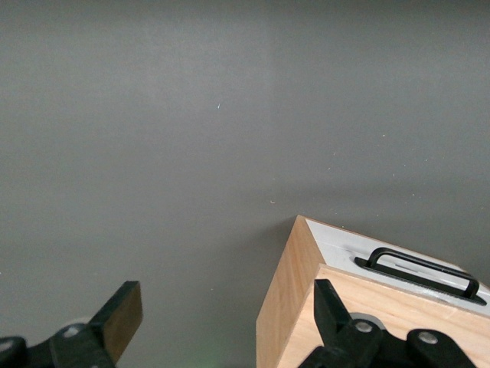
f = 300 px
What distance is the handle at <470, 293> from the robot's fingertips (centimeters)? Answer in JSON. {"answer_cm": 44.1}
